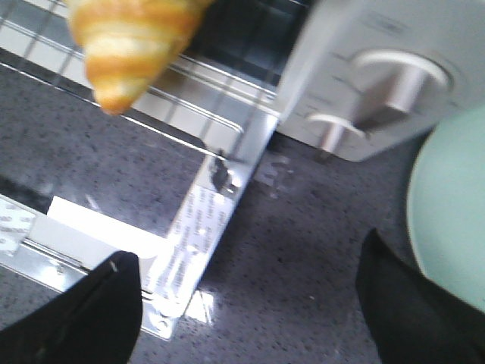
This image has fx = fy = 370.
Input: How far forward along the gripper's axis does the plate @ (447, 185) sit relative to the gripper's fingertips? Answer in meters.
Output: about 0.175 m
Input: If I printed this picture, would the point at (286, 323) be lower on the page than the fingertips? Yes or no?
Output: yes
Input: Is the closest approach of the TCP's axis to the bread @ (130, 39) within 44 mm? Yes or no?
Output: no
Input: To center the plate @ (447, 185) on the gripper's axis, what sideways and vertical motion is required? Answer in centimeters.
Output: 15.8 cm to the right / 4.1 cm down
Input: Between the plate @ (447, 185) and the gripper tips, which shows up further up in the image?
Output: the plate @ (447, 185)
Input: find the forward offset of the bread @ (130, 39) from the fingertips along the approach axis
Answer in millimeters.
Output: about 103 mm
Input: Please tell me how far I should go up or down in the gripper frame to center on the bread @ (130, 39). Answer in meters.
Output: 0.067 m up
